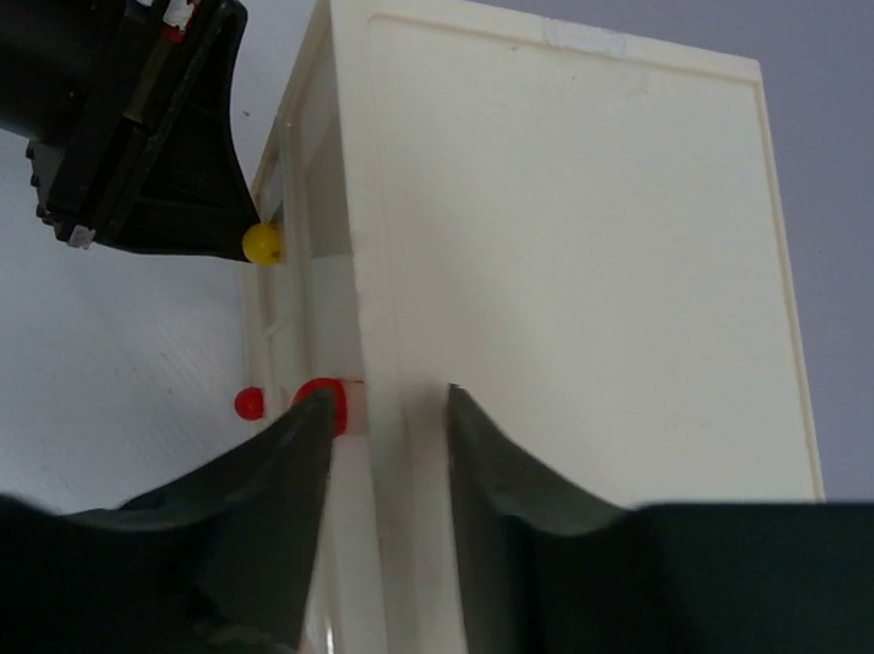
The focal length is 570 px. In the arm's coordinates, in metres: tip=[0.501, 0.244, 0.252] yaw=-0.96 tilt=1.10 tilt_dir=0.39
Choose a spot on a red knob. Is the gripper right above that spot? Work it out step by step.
Red knob: pixel (249, 403)
Where the gripper would land: (388, 401)
Offset right in the image ≈ -0.009 m
Offset up in the image ≈ 0.008 m
Image right, in the arm's axes = (cos(yaw), sin(yaw)) = (cos(-0.96), sin(-0.96)) = (0.574, -0.819)
Image up, in the arm's axes = (-sin(yaw), cos(yaw)) = (0.819, 0.574)
Move = offset right · image right + offset up · image up = -0.009 · (0.574, -0.819) + 0.008 · (0.819, 0.574) = (0.001, 0.012) m
Target = tip + move = (0.501, 0.244) + (0.001, 0.012) = (0.502, 0.256) m
Distance to move = √(0.001² + 0.012²) = 0.012 m
Lined up (within 0.02 m)? 0.012 < 0.02, so yes
